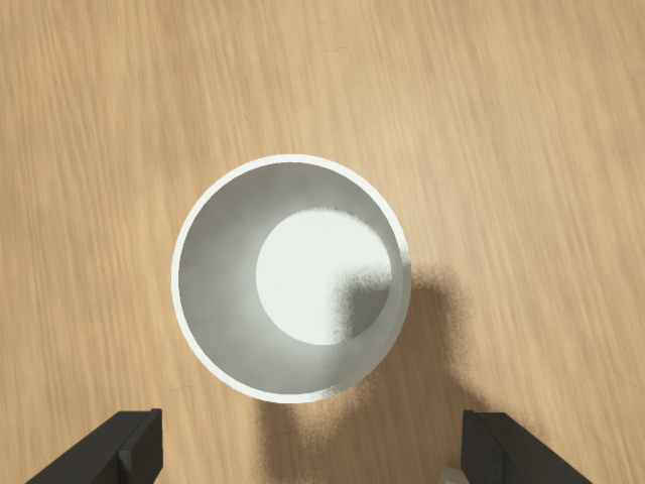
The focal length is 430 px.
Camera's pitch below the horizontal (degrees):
79°
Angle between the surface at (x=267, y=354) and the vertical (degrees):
5°
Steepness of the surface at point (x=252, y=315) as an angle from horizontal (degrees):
82°
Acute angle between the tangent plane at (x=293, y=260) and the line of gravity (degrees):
90°
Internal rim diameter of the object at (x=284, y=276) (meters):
0.07 m
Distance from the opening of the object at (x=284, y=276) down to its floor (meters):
0.06 m
